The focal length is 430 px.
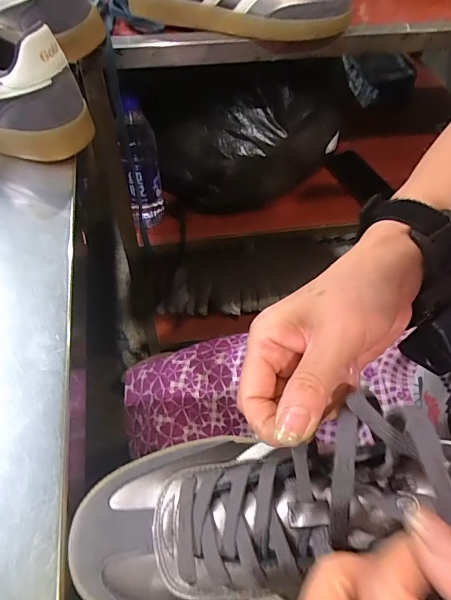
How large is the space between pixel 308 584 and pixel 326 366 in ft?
0.279

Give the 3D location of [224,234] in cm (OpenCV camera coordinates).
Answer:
(-0.3, -11.9, 77.1)

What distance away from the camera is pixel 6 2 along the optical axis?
43.4 cm

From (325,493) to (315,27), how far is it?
49.0cm

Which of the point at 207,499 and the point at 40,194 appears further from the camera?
the point at 40,194

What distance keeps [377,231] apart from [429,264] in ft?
0.116

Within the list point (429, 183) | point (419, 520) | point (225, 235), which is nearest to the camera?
point (419, 520)

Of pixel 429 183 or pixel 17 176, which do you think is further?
pixel 17 176

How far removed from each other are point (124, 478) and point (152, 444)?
0.668 feet

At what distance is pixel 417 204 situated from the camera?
247 millimetres

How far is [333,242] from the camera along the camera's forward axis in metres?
1.096

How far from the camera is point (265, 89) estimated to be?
2.190 ft

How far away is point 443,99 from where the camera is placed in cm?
103.9

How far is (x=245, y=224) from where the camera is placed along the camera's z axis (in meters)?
0.782

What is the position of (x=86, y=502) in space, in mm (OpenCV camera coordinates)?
(-75, 110, 232)

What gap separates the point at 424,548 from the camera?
14.2cm

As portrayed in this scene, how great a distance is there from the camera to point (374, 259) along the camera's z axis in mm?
226

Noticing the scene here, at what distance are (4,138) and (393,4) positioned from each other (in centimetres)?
55.2

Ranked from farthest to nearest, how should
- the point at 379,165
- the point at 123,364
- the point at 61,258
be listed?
the point at 123,364
the point at 379,165
the point at 61,258

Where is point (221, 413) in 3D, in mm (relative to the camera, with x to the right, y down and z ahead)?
(-4, 114, 428)

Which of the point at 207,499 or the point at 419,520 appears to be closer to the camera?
the point at 419,520

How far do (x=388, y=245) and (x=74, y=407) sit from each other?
1.151 feet

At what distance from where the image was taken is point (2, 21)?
46.0cm
